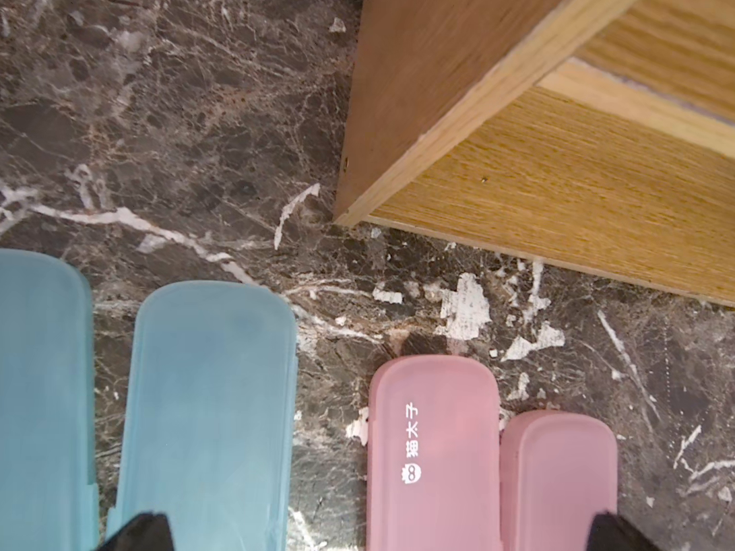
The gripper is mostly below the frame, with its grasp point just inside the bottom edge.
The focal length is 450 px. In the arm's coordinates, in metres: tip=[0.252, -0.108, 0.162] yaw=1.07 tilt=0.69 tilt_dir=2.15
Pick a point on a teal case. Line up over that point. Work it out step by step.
Teal case: pixel (214, 351)
Where the gripper would land: (277, 426)
Gap right in the picture ≈ -0.030 m
Gap up in the picture ≈ 0.035 m
Picture right, in the arm's axes = (cos(yaw), sin(yaw)) = (cos(1.07), sin(1.07)) = (0.480, 0.877)
Picture up, in the arm's axes = (-sin(yaw), cos(yaw)) = (-0.877, 0.480)
Move = gap right * picture right + gap up * picture up = -0.030 * (0.480, 0.877) + 0.035 * (-0.877, 0.480) = (-0.045, -0.010) m
Target = tip + move = (0.252, -0.108) + (-0.045, -0.010) = (0.207, -0.118) m
Length of the move = sqrt((-0.045)^2 + (-0.010)^2) = 0.046 m
Already lined up (within 0.02 m)? 0.046 >= 0.02, so no
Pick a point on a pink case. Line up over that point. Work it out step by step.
Pink case: pixel (434, 396)
Where the gripper would land: (277, 426)
Gap right in the picture ≈ 0.083 m
Gap up in the picture ≈ 0.011 m
Picture right, in the arm's axes = (cos(yaw), sin(yaw)) = (cos(1.07), sin(1.07)) = (0.480, 0.877)
Picture up, in the arm's axes = (-sin(yaw), cos(yaw)) = (-0.877, 0.480)
Move = gap right * picture right + gap up * picture up = 0.083 * (0.480, 0.877) + 0.011 * (-0.877, 0.480) = (0.030, 0.078) m
Target = tip + move = (0.252, -0.108) + (0.030, 0.078) = (0.282, -0.030) m
Length of the move = sqrt(0.030^2 + 0.078^2) = 0.084 m
Already lined up (within 0.02 m)? 0.084 >= 0.02, so no
